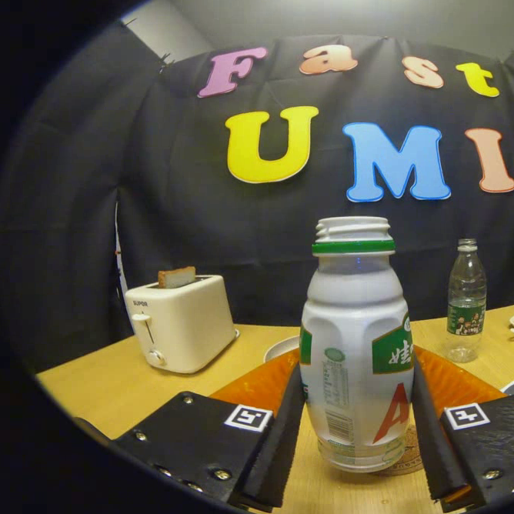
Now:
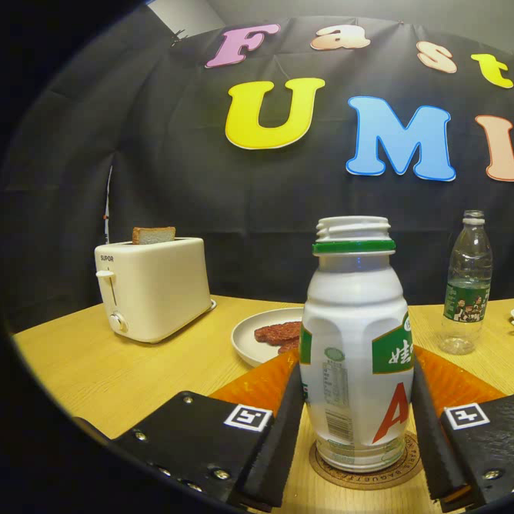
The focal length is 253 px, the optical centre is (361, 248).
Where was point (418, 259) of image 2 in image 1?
[418, 282]
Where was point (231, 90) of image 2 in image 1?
[228, 122]
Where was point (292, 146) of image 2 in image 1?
[294, 178]
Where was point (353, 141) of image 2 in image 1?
[351, 169]
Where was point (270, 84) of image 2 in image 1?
[265, 114]
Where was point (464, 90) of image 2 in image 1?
[452, 104]
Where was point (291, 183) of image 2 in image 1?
[296, 213]
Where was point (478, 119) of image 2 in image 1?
[468, 133]
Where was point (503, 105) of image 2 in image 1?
[491, 115]
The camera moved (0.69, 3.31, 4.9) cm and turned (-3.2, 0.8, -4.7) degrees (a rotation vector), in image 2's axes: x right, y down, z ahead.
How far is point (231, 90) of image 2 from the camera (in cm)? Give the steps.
Same point in image 1: (228, 122)
Lens distortion: too large to triangulate
Depth ≈ 58.6 cm
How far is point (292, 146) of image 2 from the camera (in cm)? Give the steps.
Same point in image 1: (294, 178)
Lens distortion: too large to triangulate
Depth ≈ 64.4 cm
